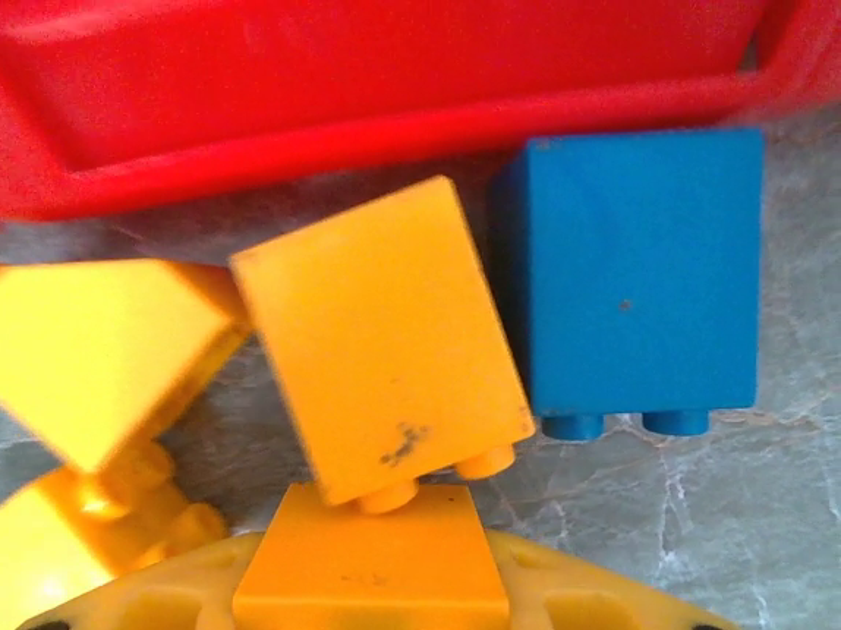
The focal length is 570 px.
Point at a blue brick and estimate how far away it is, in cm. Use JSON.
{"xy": [629, 273], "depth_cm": 7.8}
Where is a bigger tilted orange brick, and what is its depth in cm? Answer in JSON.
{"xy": [378, 352], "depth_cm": 7.9}
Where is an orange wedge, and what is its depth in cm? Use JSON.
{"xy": [87, 352], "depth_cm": 8.1}
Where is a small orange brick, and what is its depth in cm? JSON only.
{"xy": [369, 564], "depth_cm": 7.0}
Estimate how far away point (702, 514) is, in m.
0.113
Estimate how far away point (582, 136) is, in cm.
7.7
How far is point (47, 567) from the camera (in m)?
0.084
